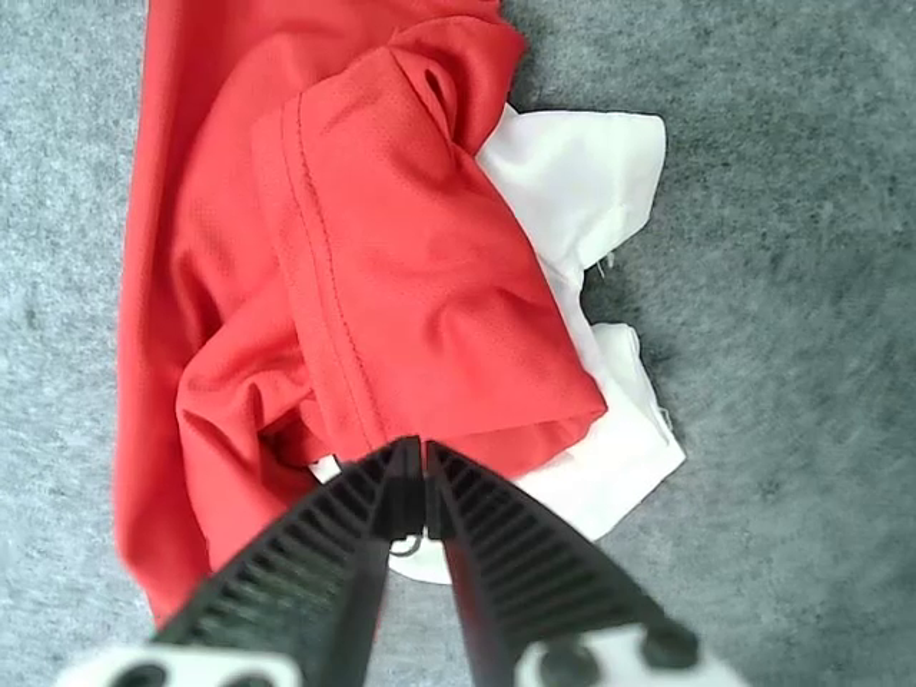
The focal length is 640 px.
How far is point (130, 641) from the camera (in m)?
0.29
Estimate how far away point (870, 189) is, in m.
0.23
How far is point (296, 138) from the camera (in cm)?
17.7
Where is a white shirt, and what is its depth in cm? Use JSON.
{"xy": [573, 172], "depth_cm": 21.2}
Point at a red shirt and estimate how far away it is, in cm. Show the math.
Pixel: (388, 286)
Edges: (122, 310), (557, 310)
Span in pixels = 557 − 122 = 435 px
Actual span ≈ 13.2 cm
Depth = focal length × actual span ÷ span in pixels = 640 × 13.2 ÷ 435 = 19.4 cm
